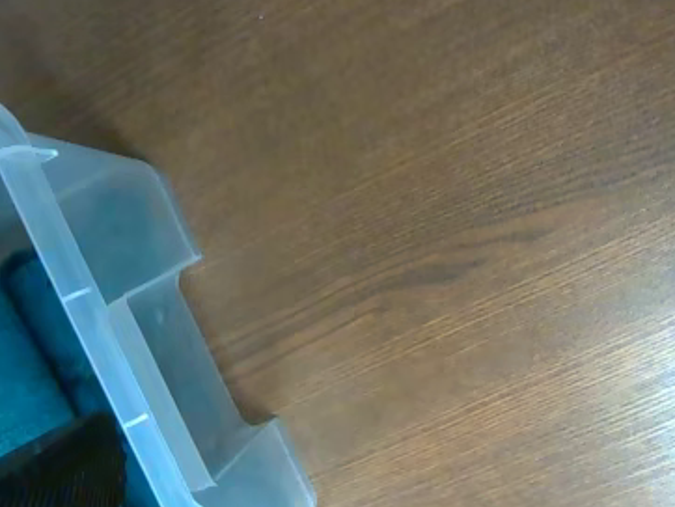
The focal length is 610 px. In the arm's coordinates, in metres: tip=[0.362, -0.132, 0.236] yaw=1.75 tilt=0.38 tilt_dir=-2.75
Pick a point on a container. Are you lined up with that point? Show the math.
Container: at (71, 200)
Going straight down, the gripper lands at: (447, 262)
Offset right in the picture: about -0.154 m
Offset up in the picture: about 0.035 m
Picture right, in the arm's axes = (cos(yaw), sin(yaw)) = (cos(1.75), sin(1.75)) = (-0.178, 0.984)
Picture up, in the arm's axes = (-sin(yaw), cos(yaw)) = (-0.984, -0.178)
Move = offset right * picture right + offset up * picture up = -0.154 * (-0.178, 0.984) + 0.035 * (-0.984, -0.178) = (-0.007, -0.158) m
Goal = tip + move = (0.362, -0.132) + (-0.007, -0.158) = (0.355, -0.290) m
Distance to move = sqrt((-0.007)^2 + (-0.158)^2) = 0.158 m
Lined up (within 0.02 m)? 0.158 >= 0.02, so no
